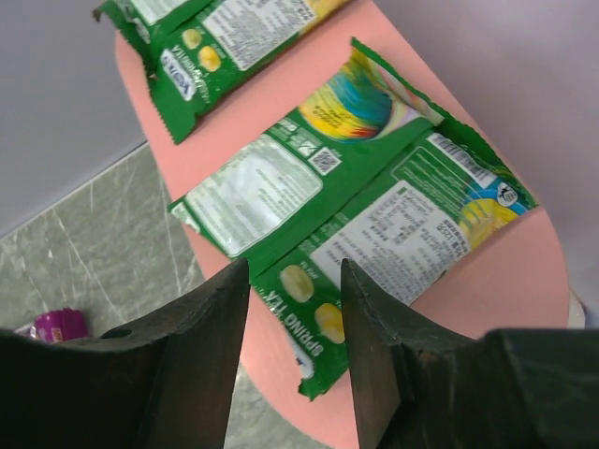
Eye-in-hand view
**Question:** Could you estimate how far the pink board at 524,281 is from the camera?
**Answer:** Around 7.0 in.

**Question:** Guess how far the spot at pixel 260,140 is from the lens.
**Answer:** I'd say 8.0 in.

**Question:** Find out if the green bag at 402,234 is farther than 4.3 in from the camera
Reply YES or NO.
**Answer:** YES.

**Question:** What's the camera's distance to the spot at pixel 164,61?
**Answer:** The spot at pixel 164,61 sits about 9.7 in away.

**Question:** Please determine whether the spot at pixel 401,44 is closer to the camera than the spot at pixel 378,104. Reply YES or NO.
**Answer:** NO.

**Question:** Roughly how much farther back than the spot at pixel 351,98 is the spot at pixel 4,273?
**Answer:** My estimate is 19.3 in.

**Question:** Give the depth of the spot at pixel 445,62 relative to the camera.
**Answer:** Estimated at 14.5 in.

